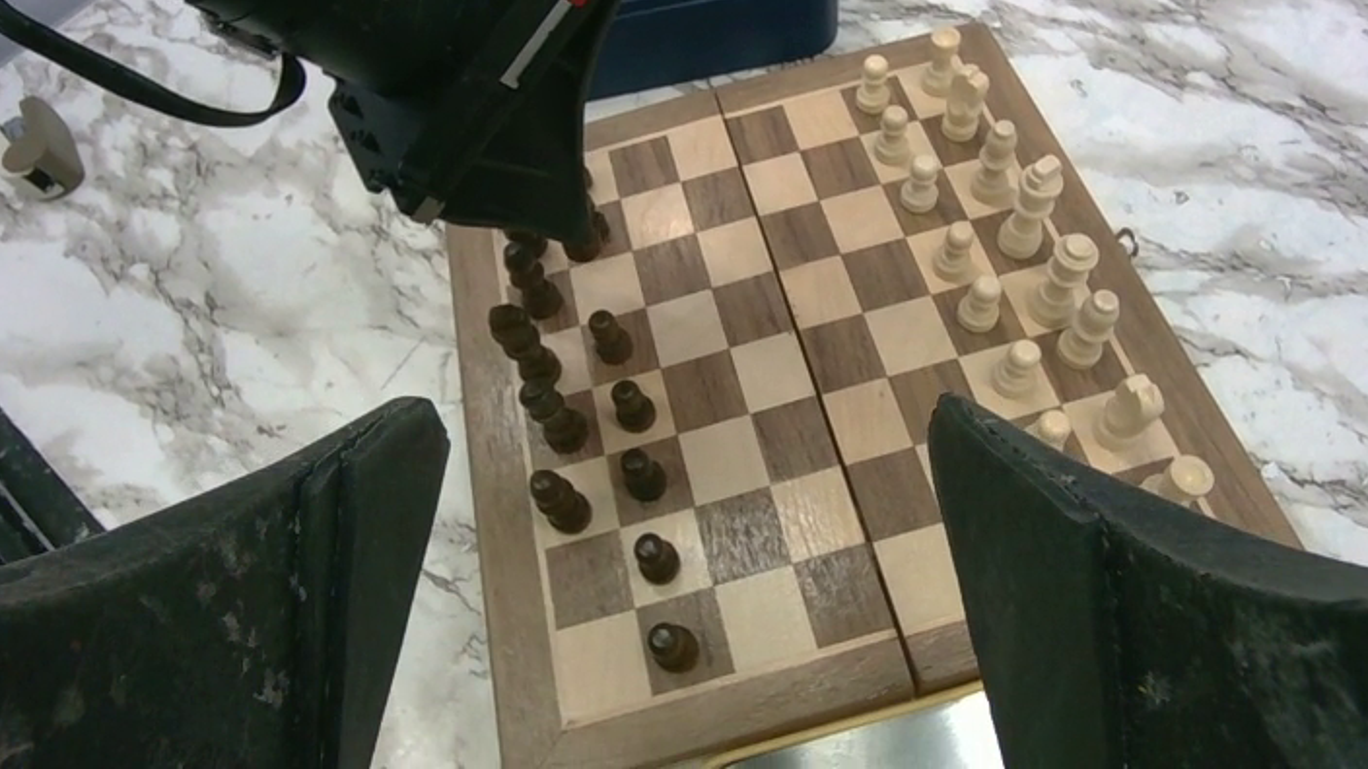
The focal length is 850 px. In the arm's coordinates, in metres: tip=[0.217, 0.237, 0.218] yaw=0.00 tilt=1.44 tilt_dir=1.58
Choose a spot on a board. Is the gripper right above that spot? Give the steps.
Board: pixel (772, 292)
Going straight down, the gripper lands at: (754, 627)
Gap right in the picture ≈ 0.012 m
Gap up in the picture ≈ 0.137 m
Picture right, in the arm's axes = (cos(yaw), sin(yaw)) = (cos(0.00), sin(0.00)) = (1.000, 0.000)
Picture up, in the arm's axes = (-sin(yaw), cos(yaw)) = (0.000, 1.000)
Move = gap right · picture right + gap up · picture up = 0.012 · (1.000, 0.000) + 0.137 · (0.000, 1.000) = (0.012, 0.137) m
Target = tip + move = (0.217, 0.237) + (0.012, 0.137) = (0.229, 0.374) m
Distance to move = √(0.012² + 0.137²) = 0.138 m
Lined up (within 0.02 m)? 0.138 ≥ 0.02, so no
